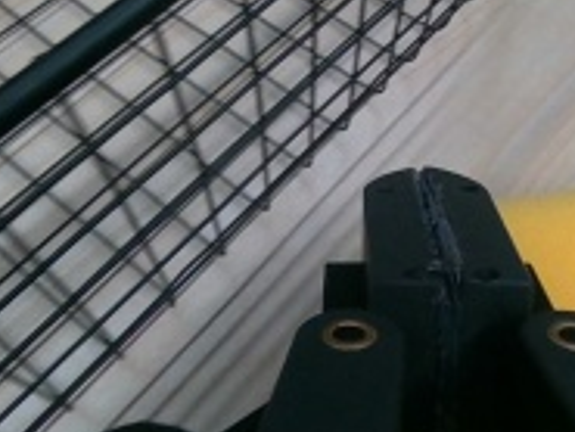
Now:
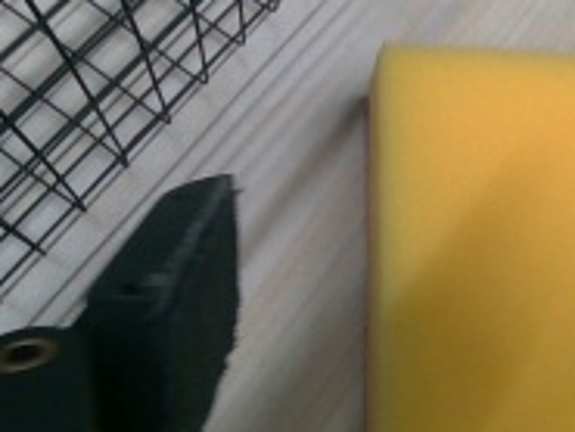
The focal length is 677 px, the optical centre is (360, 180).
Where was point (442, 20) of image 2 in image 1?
[530, 142]
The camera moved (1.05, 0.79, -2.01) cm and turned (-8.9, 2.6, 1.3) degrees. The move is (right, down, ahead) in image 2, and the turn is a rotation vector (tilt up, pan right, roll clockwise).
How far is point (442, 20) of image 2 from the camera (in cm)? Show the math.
In image 1: (530, 142)
Lens distortion: small
Corrected for the turn = (530, 142) rotated by (8.9, -2.6, -1.3) degrees = (499, 32)
Parallax in x = 499 - 442 = 57 px
Pixels from centre = 499 - 360 = 139 px
Depth = (focal length × move right - pixels from centre × move ahead) / parallax = (677 × 1.05 - 139 × (-2.01)) / 57 = (710.85 - (-279.39)) / 57 = 990.24 / 57 = 17.4 cm
